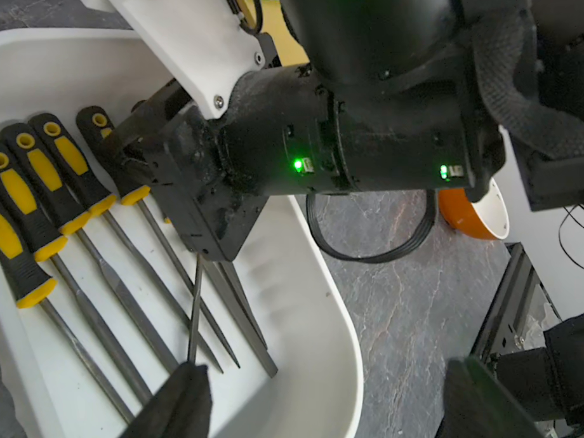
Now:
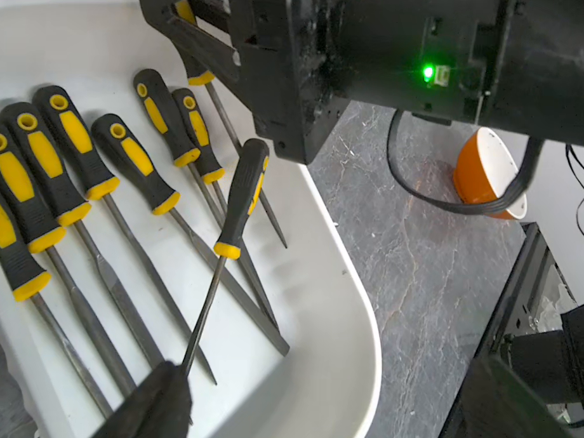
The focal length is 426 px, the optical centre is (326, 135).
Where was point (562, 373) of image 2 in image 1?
[546, 390]
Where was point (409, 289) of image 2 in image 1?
[395, 309]
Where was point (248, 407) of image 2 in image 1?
[239, 427]
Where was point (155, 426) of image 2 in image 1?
on the gripper
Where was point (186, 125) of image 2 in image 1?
hidden
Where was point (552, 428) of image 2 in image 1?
on the gripper
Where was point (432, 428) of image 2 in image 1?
out of view
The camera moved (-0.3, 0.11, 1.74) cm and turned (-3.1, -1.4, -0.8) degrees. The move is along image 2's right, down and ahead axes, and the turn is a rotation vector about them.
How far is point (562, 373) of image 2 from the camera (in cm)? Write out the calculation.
In image 1: (546, 390)
Lens distortion: small, but non-square pixels can throw off triangulation
Estimated depth ≈ 41.3 cm
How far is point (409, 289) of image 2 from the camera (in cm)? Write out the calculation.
In image 1: (395, 309)
Lens distortion: small, but non-square pixels can throw off triangulation
Estimated depth ≈ 40.5 cm
